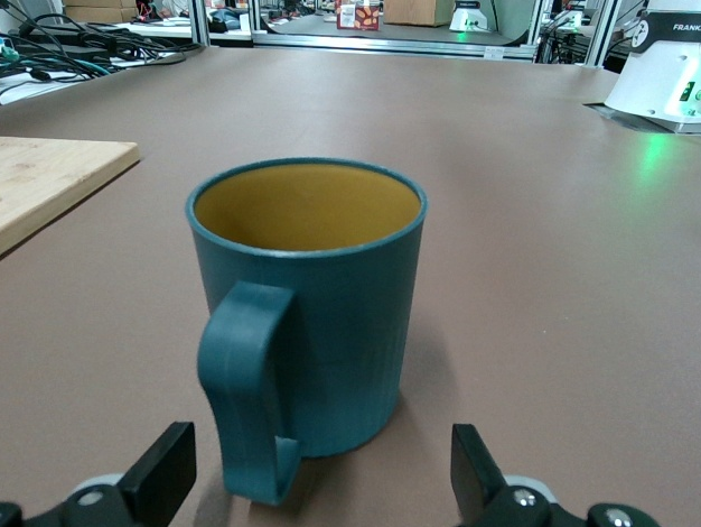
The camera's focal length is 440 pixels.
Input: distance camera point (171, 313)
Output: 24.1 cm
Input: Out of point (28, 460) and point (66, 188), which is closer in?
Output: point (28, 460)
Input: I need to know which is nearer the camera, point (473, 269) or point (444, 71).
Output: point (473, 269)
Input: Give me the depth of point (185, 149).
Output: 48.7 cm
